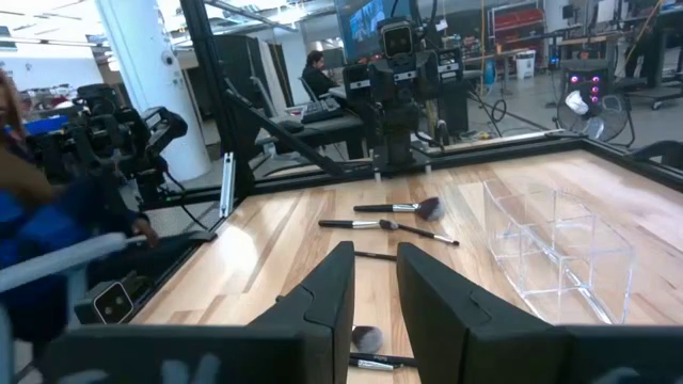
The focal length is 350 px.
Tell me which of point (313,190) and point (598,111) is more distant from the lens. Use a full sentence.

Of point (313,190) and point (598,111), the more remote from the camera is point (598,111).

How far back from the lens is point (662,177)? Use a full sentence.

From where the picture was taken, point (662,177) is about 49.5 centimetres away.

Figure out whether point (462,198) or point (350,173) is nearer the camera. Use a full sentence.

Between point (350,173) and point (462,198), the one more in the foreground is point (462,198).

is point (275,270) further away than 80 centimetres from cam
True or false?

False.

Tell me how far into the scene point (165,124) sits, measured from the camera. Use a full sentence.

The depth of point (165,124) is 78.1 centimetres.

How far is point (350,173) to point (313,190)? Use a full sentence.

The real-world distance between point (350,173) and point (313,190) is approximately 8.9 centimetres.

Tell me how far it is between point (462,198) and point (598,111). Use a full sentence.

The direct distance between point (462,198) and point (598,111) works out to 311.5 centimetres.

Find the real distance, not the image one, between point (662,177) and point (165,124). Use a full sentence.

The distance of point (662,177) from point (165,124) is about 91.9 centimetres.

